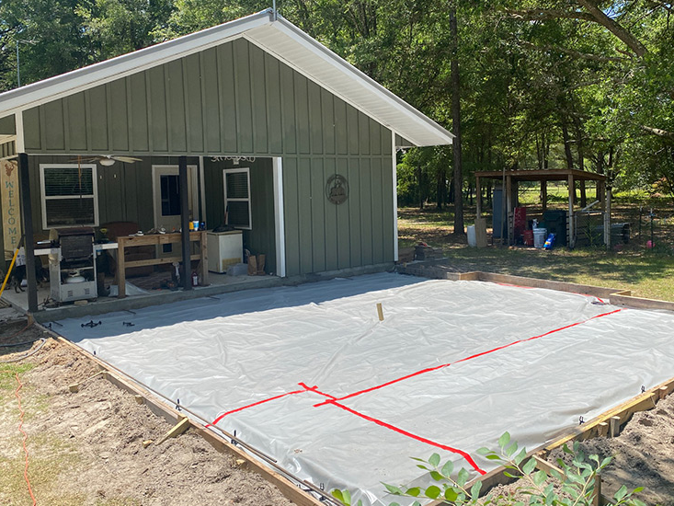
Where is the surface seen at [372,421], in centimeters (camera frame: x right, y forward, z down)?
(26, 450, 123)

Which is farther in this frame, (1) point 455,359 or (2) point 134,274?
(2) point 134,274

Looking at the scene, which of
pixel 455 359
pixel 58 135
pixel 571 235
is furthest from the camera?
pixel 571 235

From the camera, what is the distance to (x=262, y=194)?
36.6ft

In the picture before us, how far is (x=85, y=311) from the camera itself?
8642 mm

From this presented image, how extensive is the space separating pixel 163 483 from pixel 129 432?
36.9 inches

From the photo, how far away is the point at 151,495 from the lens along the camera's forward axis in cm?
380

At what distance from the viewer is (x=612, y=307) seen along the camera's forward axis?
828 centimetres

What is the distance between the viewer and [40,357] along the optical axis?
6932 mm

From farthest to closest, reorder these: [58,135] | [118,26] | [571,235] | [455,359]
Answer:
1. [118,26]
2. [571,235]
3. [58,135]
4. [455,359]

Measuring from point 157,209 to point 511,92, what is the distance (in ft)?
44.1

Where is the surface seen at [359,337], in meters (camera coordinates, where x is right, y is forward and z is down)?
(0.25, 7.08, 0.97)

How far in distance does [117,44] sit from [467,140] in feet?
44.3

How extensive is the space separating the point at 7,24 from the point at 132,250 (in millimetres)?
15424

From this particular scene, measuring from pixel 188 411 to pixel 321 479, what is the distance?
5.55ft

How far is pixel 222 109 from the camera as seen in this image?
388 inches

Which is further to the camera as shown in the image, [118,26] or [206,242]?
[118,26]

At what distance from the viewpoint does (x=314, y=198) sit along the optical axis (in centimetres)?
1120

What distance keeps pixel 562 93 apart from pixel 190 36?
46.5ft

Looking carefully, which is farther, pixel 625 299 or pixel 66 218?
pixel 66 218

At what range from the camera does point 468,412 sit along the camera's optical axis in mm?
4635

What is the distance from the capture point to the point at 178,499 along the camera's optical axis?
372 centimetres

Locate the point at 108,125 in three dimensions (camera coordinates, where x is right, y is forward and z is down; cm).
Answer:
(-322, 872, -179)
